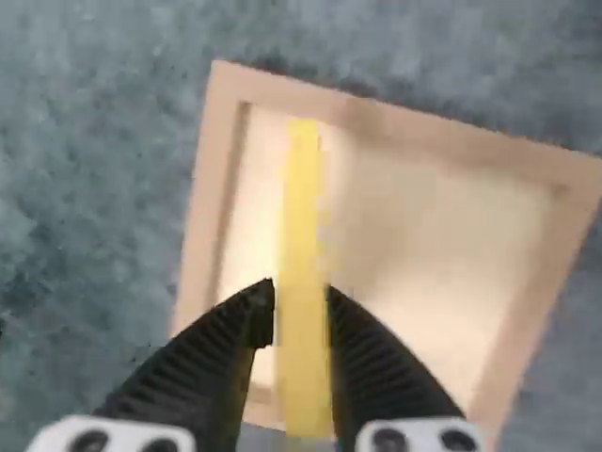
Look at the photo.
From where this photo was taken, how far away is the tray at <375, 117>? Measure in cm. 13.0
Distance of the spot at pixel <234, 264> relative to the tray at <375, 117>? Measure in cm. 7.2
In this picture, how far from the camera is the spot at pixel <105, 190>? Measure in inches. 6.1
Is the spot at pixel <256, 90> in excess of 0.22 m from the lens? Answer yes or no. no
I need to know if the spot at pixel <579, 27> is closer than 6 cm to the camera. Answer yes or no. no
